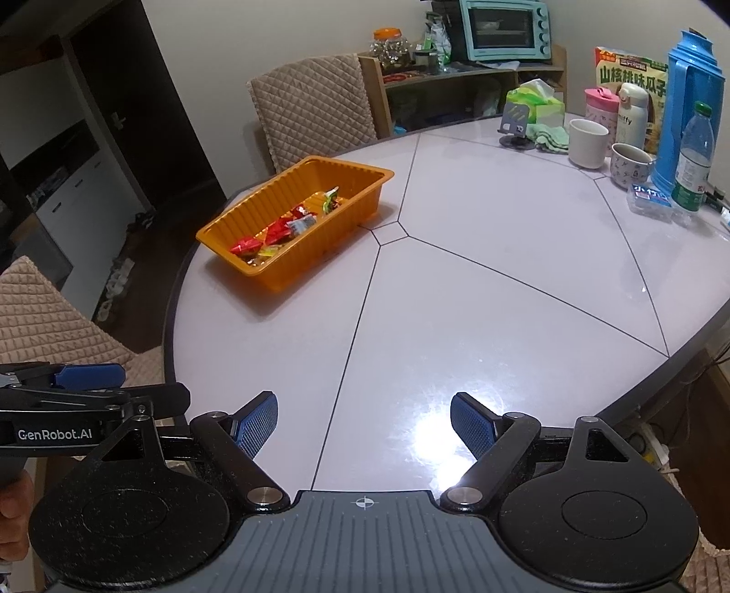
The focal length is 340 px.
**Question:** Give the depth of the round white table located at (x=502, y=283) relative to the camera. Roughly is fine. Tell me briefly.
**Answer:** The distance between the lens and the round white table located at (x=502, y=283) is 40 centimetres.

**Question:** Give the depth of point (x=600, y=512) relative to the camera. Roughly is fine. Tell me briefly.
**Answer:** The distance between the lens and point (x=600, y=512) is 4 centimetres.

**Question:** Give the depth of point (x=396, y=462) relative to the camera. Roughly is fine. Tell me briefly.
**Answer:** The distance between the lens and point (x=396, y=462) is 29 centimetres.

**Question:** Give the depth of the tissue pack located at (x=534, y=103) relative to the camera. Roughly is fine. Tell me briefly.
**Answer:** The distance between the lens and the tissue pack located at (x=534, y=103) is 62 centimetres.

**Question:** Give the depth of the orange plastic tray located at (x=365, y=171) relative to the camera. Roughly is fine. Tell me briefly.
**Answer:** The distance between the lens and the orange plastic tray located at (x=365, y=171) is 53 centimetres.

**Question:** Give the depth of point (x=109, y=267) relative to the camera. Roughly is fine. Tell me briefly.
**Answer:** The distance between the lens and point (x=109, y=267) is 208 centimetres.

